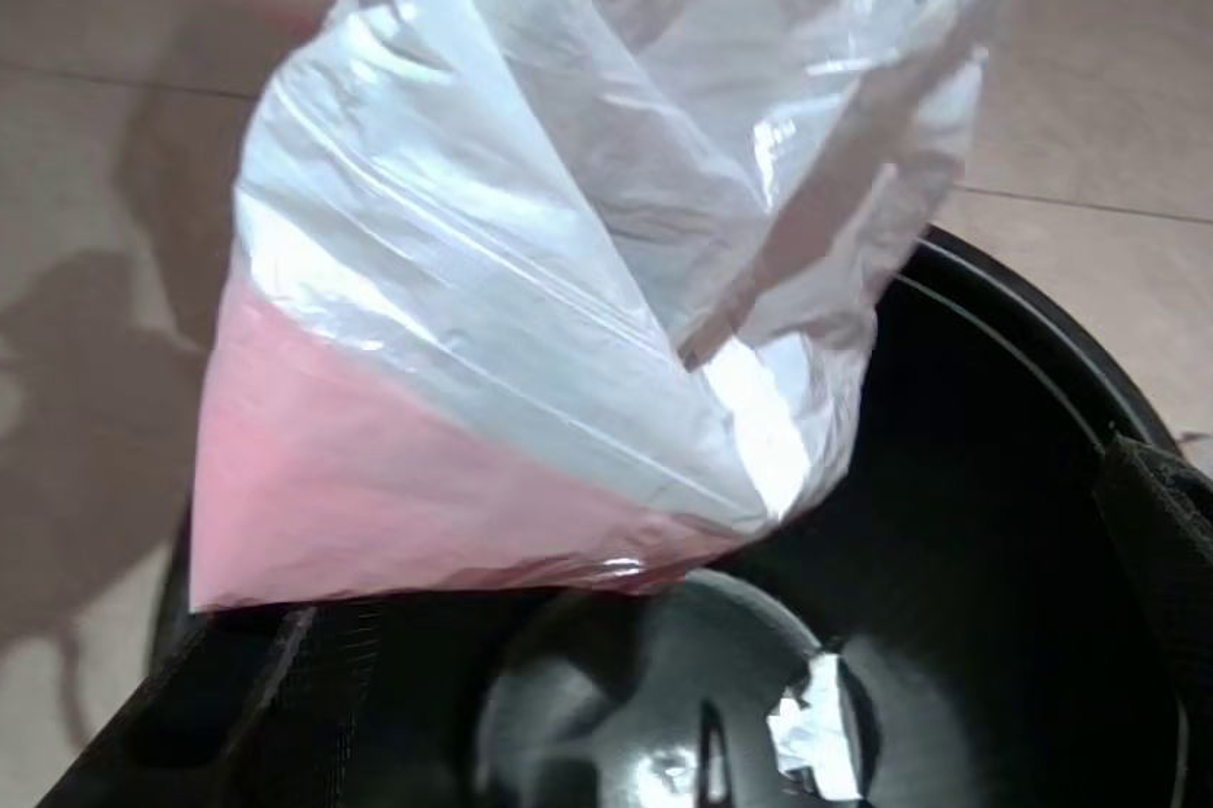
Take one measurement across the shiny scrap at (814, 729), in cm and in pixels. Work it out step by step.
Physical size ≈ 3.7 cm
Endpoints: (771, 737), (846, 725)
Size in pixels = √((846 − 771)² + (737 − 725)²) = 76 px
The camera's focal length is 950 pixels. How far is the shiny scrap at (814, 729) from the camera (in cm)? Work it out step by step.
Depth = focal length × physical size / size in pixels = 950 × 3.7 / 76 = 46.2 cm
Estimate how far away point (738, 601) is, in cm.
47.2
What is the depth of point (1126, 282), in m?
0.557
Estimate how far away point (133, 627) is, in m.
0.480
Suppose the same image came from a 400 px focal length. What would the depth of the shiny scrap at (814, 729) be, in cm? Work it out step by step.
Depth = focal length × physical size / size in pixels = 400 × 3.7 / 76 = 19.5 cm
